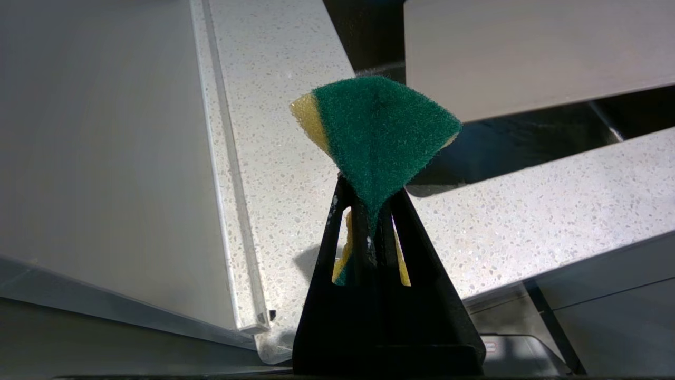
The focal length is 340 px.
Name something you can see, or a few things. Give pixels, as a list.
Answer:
- green-and-yellow sponge [379,127]

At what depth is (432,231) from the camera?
31.2 cm

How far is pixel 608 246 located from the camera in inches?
11.98

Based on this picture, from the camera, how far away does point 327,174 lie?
13.96 inches
